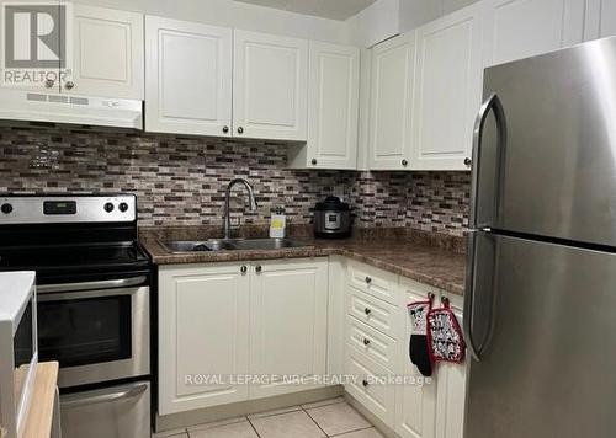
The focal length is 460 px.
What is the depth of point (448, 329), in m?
1.775
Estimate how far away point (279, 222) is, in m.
2.861
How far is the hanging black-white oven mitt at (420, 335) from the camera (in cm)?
187.6
